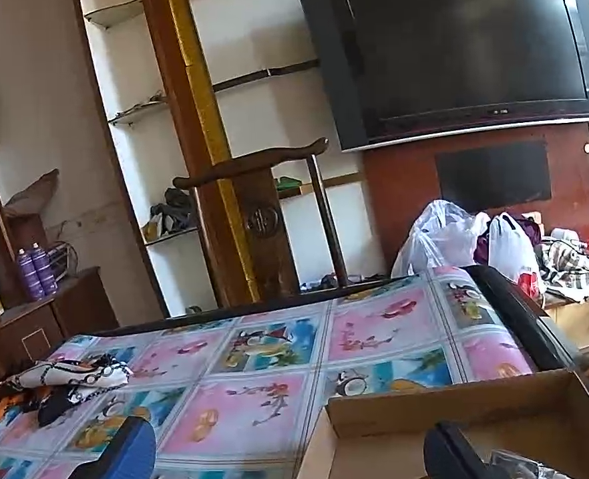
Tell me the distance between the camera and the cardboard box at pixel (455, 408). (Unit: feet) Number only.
0.9
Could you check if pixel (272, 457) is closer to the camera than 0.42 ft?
no
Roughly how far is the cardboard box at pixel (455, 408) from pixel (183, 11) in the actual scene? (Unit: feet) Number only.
5.5
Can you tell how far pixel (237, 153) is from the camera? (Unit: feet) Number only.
5.3
